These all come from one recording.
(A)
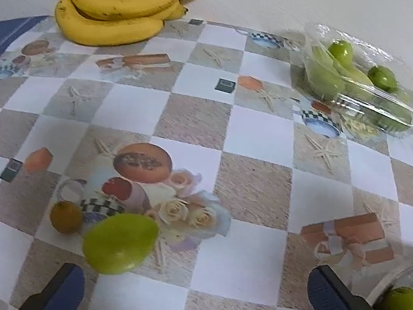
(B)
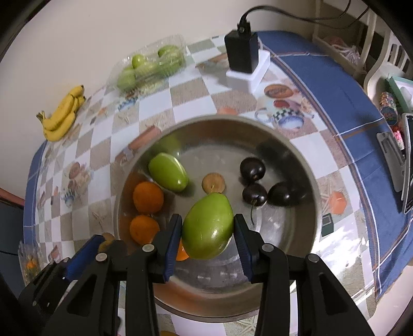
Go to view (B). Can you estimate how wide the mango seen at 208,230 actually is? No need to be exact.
4 cm
